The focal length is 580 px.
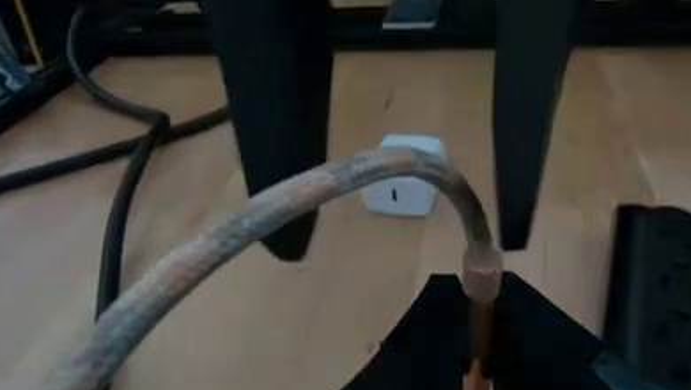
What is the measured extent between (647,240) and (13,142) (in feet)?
1.482

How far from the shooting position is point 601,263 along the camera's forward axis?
0.285m

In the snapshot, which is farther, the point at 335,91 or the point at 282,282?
the point at 335,91

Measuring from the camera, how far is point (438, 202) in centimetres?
34.3

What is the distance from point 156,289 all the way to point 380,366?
0.028 m

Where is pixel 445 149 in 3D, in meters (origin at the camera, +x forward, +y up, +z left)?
(0.395, 0.031, -0.070)

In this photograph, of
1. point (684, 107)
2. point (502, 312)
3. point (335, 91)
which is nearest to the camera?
point (502, 312)

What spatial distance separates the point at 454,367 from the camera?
6.7cm

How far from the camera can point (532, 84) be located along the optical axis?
0.276 feet

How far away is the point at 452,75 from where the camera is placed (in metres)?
0.497

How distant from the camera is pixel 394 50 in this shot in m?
0.557

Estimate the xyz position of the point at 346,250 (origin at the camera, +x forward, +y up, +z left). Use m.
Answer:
(0.318, -0.031, -0.001)

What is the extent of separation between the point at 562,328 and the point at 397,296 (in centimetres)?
20.9

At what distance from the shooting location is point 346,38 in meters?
0.559

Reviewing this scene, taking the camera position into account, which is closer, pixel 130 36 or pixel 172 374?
pixel 172 374

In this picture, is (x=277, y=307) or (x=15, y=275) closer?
(x=277, y=307)

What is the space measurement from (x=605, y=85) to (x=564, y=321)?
429 millimetres

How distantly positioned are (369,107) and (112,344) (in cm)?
40.4

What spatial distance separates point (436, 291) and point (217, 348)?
0.200 m

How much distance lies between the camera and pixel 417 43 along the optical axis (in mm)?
546

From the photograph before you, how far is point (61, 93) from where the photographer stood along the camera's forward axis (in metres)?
0.542

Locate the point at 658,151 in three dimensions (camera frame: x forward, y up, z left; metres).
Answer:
(0.363, 0.029, -0.210)

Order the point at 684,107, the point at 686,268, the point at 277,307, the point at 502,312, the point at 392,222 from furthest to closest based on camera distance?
the point at 684,107, the point at 392,222, the point at 277,307, the point at 686,268, the point at 502,312
